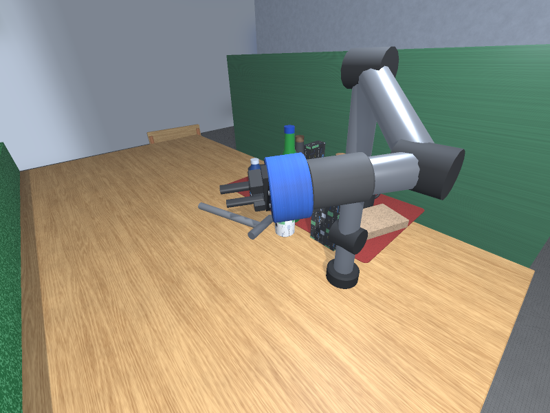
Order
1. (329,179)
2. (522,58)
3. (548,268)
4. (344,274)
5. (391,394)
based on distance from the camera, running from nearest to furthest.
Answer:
(329,179) → (391,394) → (344,274) → (522,58) → (548,268)

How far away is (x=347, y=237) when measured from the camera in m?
0.534

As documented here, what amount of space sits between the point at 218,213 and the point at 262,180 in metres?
0.638

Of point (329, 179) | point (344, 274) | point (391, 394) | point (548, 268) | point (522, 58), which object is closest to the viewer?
point (329, 179)

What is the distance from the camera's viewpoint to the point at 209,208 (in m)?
0.891

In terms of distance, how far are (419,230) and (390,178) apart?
1.997 feet

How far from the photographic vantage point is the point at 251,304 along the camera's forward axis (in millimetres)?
569

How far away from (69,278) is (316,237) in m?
0.656

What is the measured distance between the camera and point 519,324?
1449 mm

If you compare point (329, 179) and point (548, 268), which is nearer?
point (329, 179)

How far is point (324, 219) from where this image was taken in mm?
693

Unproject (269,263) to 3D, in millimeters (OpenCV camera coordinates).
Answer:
(-15, 152, 678)

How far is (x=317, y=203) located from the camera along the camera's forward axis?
0.906 ft

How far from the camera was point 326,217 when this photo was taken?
68.3 centimetres

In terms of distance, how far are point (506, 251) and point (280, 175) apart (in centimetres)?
109.9

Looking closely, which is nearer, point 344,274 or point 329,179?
point 329,179

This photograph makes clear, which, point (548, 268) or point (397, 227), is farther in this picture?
point (548, 268)

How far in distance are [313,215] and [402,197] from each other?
652 millimetres

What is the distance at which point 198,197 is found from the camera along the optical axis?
3.301 ft

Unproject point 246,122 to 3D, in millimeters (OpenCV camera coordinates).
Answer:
(-208, -615, 1873)

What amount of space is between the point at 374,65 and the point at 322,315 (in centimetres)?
46.6

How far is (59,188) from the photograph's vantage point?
111.5 cm

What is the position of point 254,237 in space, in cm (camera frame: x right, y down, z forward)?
(-6.2, 9.1, 76.0)
